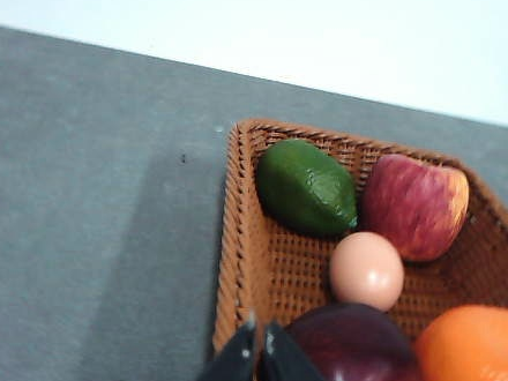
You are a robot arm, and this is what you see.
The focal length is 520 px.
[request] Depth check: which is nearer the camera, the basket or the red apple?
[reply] Looks like the basket.
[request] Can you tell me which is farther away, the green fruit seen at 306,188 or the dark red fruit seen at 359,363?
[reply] The green fruit is the more distant one.
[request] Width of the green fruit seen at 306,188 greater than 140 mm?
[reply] No.
